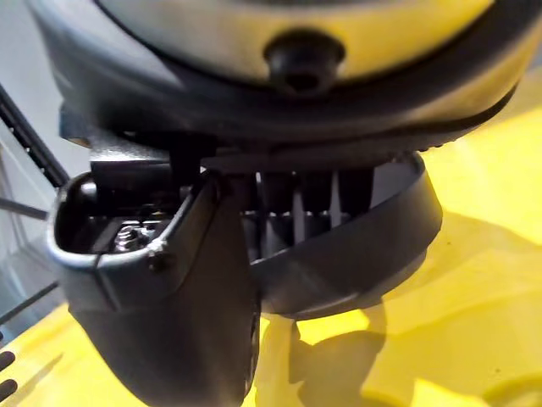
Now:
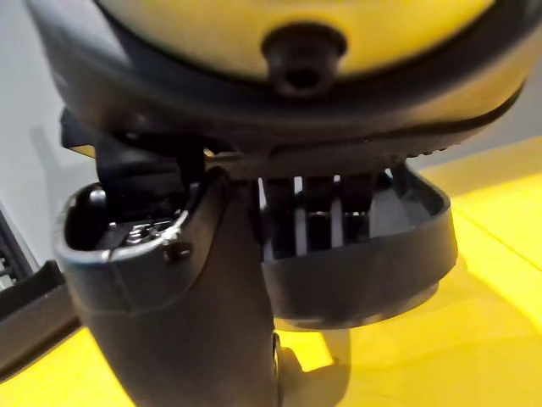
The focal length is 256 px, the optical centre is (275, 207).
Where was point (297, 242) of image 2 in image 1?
moved
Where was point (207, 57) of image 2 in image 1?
moved
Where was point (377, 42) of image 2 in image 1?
moved
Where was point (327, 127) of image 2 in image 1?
on the gripper
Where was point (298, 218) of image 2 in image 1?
moved
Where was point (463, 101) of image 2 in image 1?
moved
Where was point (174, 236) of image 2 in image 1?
moved
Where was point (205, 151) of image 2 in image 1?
moved
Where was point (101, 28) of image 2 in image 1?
moved
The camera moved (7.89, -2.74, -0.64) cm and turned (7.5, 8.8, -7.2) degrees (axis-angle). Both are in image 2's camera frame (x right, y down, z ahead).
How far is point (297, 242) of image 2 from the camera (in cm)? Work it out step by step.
In image 1: it moved, so can't triangulate
Depth by eye ≈ 10.6 cm
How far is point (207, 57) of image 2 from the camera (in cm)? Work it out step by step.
In image 1: it moved, so can't triangulate
Depth by eye ≈ 5.4 cm
